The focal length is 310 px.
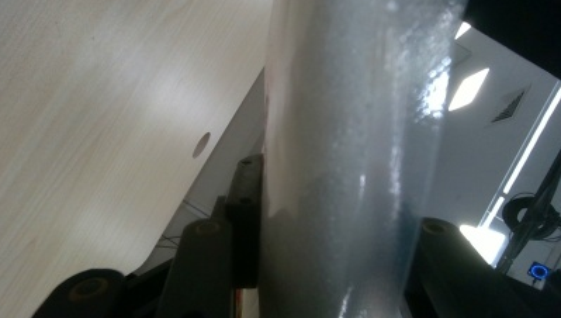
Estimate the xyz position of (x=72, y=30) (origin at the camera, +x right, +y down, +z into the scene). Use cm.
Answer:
(-11.7, -7.2, 16.8)

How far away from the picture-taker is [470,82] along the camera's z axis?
342.6 centimetres

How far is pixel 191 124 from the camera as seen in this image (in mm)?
435

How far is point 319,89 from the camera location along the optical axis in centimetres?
6.2

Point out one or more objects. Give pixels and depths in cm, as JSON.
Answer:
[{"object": "bag", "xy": [356, 131], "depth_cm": 6.2}]

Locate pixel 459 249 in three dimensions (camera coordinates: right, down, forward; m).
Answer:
(0.040, 0.020, 0.068)

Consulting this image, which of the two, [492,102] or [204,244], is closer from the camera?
[204,244]

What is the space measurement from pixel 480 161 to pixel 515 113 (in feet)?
1.80

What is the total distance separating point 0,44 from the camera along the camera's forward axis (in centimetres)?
13.8

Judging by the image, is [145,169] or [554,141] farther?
[554,141]

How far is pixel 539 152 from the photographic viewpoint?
2802 millimetres

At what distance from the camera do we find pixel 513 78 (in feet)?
10.15

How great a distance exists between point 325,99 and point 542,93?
3.78 m

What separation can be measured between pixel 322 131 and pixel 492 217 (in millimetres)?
3498

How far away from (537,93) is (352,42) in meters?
3.78

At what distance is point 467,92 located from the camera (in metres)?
3.41

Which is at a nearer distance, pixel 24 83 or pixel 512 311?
pixel 512 311

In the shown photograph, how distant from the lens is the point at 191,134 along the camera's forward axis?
1.515 feet
